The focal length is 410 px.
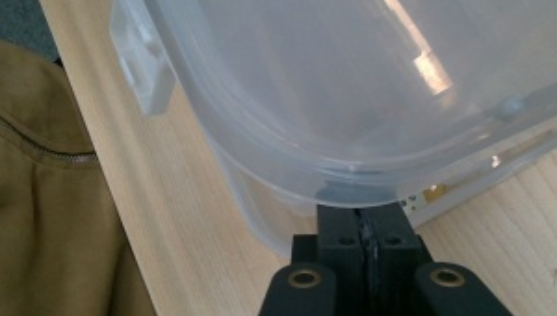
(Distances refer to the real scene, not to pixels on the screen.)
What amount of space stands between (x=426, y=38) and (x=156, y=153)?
7.42 inches

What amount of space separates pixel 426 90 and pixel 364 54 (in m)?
0.036

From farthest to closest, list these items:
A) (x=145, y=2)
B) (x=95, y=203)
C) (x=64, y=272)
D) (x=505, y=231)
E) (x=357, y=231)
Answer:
(x=95, y=203) > (x=64, y=272) > (x=505, y=231) > (x=145, y=2) > (x=357, y=231)

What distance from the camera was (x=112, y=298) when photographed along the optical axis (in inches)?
11.22

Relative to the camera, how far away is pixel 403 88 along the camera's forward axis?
19.9 centimetres

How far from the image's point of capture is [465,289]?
2.44 inches

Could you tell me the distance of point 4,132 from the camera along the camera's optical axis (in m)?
0.289

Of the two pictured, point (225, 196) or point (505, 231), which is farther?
point (225, 196)

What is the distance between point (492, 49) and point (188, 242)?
0.209 metres

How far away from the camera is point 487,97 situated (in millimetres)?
196

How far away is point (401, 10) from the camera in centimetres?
21.0

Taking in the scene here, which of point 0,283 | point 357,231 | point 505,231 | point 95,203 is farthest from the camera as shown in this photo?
point 95,203

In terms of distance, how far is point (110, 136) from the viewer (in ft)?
0.985

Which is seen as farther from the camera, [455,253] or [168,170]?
[168,170]

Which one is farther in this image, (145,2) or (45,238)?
(45,238)

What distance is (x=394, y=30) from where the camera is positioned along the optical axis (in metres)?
0.207

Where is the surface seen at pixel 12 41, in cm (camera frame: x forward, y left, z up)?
(120.2, 72.6, 31.6)

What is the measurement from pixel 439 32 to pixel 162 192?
0.196m

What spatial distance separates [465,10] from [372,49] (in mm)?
56

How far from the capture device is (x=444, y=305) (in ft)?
0.191

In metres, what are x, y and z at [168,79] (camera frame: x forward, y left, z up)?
(0.211, 0.055, 0.039)

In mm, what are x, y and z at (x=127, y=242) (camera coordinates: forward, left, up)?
(300, 108, -61)
